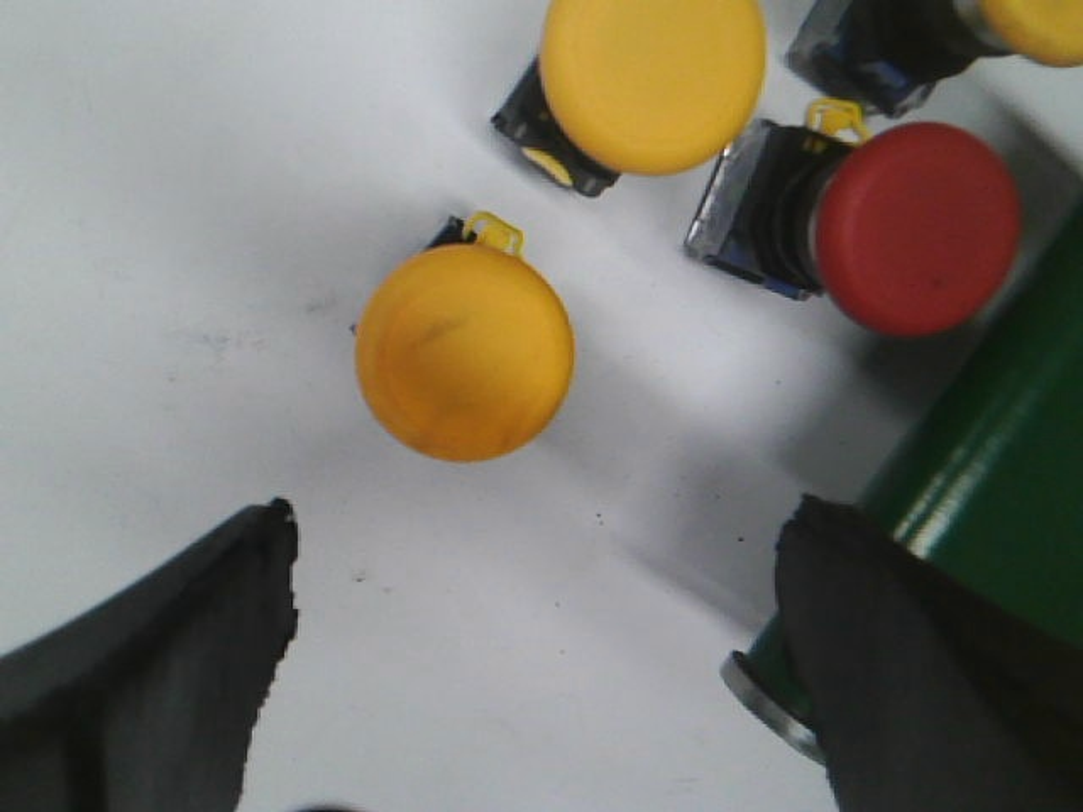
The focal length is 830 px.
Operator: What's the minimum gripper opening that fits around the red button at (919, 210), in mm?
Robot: 38 millimeters, roughly.
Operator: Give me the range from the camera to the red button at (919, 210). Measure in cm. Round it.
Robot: 15 centimeters.
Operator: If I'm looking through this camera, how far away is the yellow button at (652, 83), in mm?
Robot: 137 millimeters from the camera.
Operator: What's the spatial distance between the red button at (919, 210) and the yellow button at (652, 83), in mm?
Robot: 53 millimeters or so.
